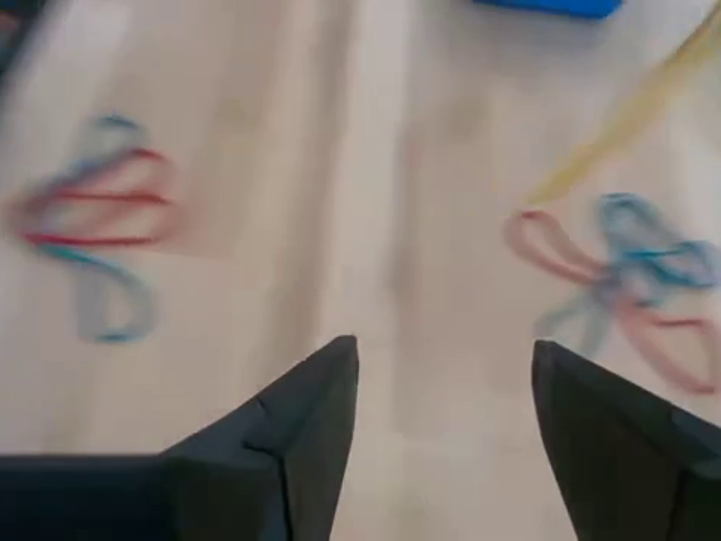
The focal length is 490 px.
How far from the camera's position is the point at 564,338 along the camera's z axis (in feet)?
0.846

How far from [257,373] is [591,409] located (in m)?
0.181

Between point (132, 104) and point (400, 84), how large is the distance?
164mm

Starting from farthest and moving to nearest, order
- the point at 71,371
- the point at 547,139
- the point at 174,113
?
the point at 547,139 → the point at 174,113 → the point at 71,371

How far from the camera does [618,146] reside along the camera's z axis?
324 mm

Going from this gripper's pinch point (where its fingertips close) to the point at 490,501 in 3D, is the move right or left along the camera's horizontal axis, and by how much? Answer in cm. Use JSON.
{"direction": "right", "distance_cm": 4.0}

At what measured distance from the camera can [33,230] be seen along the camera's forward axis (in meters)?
0.252

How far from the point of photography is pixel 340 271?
26.1 centimetres

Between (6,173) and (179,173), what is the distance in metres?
0.083

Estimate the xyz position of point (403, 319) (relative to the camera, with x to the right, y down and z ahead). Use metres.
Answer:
(0.023, 0.025, 0.253)

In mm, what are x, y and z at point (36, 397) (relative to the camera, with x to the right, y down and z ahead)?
(-138, 54, 220)

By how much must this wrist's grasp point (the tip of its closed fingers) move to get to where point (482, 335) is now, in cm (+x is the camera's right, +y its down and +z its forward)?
(4.5, 1.6, 14.6)

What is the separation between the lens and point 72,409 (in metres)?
0.219

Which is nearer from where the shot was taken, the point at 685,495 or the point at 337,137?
the point at 685,495

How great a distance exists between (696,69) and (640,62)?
51mm

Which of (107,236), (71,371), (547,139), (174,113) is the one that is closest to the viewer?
(71,371)

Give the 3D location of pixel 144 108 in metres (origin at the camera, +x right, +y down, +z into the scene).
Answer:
(-0.124, -0.093, 0.291)

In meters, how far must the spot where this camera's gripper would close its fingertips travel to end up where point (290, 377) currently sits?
0.040

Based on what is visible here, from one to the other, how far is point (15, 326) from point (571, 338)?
0.272 meters

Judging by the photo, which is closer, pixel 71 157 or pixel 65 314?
pixel 65 314

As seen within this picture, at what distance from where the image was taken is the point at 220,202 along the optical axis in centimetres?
27.1

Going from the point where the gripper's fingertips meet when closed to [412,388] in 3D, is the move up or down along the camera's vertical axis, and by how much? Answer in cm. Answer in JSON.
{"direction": "down", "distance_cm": 3.9}

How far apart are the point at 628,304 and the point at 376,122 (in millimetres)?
189

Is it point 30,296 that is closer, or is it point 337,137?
point 30,296

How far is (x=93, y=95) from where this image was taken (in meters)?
0.291

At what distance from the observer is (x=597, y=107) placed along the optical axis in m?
0.339

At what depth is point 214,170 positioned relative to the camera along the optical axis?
0.915 feet
